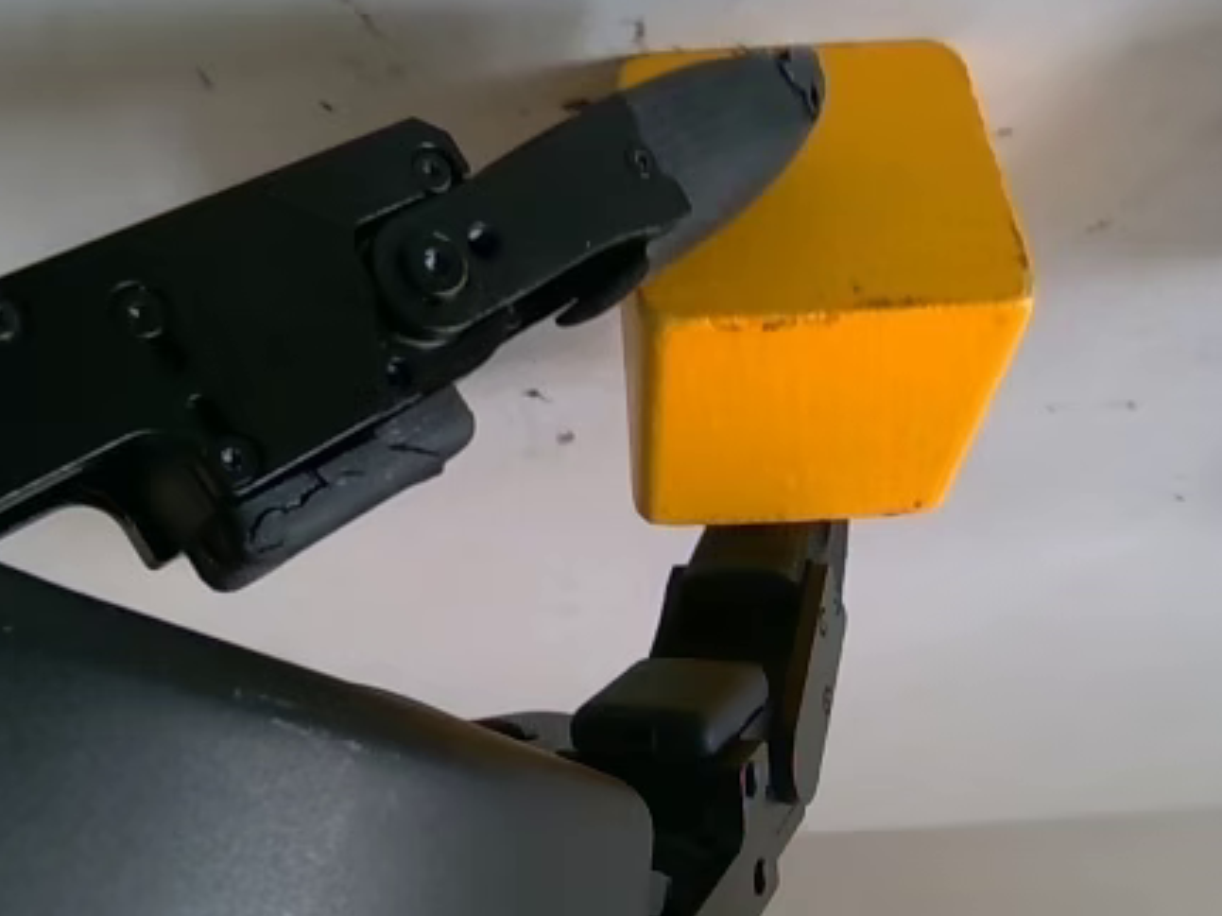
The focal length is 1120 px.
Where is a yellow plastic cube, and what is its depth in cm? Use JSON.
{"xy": [834, 290], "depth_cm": 12.8}
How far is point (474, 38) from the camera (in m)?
0.149
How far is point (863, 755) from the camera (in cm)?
50.7
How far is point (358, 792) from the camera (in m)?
0.071
